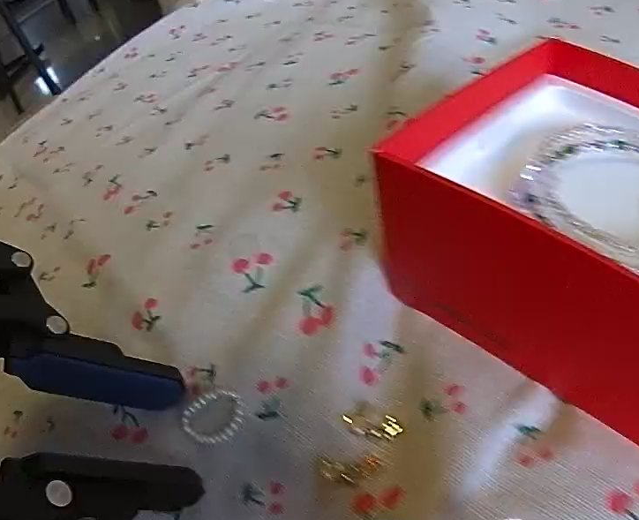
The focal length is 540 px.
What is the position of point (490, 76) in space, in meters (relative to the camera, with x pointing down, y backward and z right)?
(-0.059, -0.158, 0.049)

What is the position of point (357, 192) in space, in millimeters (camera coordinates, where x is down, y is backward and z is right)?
(-25, -201, 13)

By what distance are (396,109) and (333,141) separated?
30 millimetres

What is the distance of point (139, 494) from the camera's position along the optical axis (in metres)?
0.132

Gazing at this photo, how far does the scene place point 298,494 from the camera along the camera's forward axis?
5.52 inches

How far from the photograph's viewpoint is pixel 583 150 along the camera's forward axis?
0.152 m

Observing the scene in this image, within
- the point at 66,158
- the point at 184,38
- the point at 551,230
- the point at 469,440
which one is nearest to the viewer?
the point at 551,230

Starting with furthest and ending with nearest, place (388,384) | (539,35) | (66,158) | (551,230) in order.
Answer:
(66,158), (539,35), (388,384), (551,230)

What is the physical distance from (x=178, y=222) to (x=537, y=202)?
14.7 cm

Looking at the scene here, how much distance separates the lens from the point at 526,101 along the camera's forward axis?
0.169 metres

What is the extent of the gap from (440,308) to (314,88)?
160mm

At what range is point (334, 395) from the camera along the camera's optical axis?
0.156m

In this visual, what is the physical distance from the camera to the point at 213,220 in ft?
0.721

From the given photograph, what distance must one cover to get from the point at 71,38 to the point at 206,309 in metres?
2.581

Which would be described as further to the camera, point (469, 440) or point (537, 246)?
point (469, 440)

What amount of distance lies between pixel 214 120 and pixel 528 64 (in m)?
0.171

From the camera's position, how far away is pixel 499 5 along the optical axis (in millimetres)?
290

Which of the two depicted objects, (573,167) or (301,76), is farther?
(301,76)

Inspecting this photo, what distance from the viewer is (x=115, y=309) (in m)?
0.202

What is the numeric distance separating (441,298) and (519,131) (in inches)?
2.38

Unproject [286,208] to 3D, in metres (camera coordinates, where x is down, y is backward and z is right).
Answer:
(-0.020, -0.209, -0.013)

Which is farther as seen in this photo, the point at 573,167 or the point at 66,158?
the point at 66,158

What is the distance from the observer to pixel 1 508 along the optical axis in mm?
100
